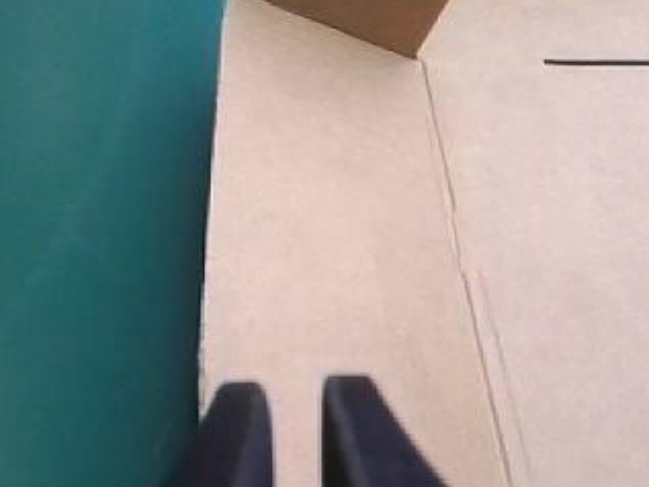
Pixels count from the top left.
Prompt: Say the depth of the point at (148,226). Use meters.
Response: 0.392 m

Prompt: How much more depth does the point at (430,189) have than the point at (381,357), in meters?
Response: 0.079 m

Prompt: How far is it from the point at (375,166) over to the point at (381,357), in meters?
Response: 0.098 m

Prompt: Need the closer of the point at (453,179) and the point at (541,334) to the camera.
Response: the point at (541,334)

Prompt: i need the depth for the point at (602,479)
Use meters.
Response: 0.322 m

Prompt: Give the depth of the point at (375,166) relative to the camera. Use meters.
Response: 0.402 m

Prompt: The point at (541,334) and the point at (602,479): distance, in meters?
Response: 0.058 m

Prompt: What's the spatial distance between the point at (453,179) and the point at (148,226), in meters?
Response: 0.127 m

